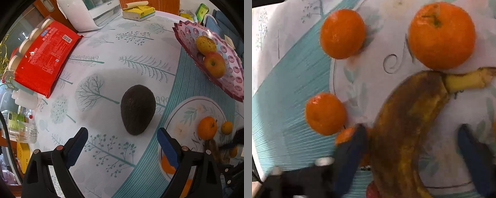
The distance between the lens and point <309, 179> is 0.068 m.
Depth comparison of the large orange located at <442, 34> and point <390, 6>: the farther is point <390, 6>.
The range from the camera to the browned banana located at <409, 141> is 0.104 m.
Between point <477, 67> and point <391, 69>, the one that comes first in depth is point <477, 67>.
